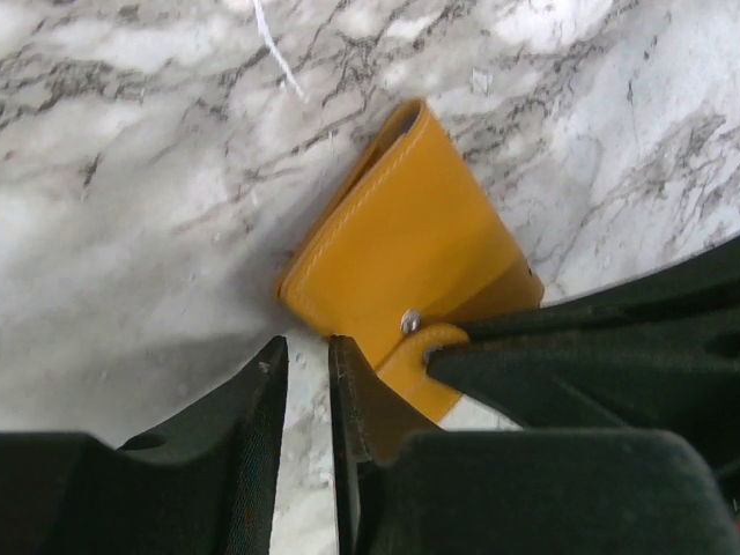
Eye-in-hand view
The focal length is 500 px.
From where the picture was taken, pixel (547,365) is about 15.0 cm away.
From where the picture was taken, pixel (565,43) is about 20.0 cm away.
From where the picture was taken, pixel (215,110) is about 12.6 cm away.
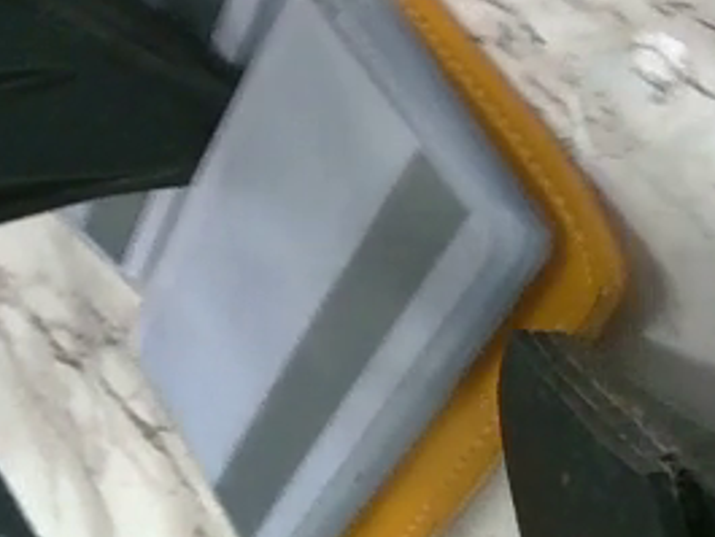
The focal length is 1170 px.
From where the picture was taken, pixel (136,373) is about 26.8 cm away.
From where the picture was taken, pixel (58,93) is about 18.8 cm away.
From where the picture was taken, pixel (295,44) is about 17.8 cm away.
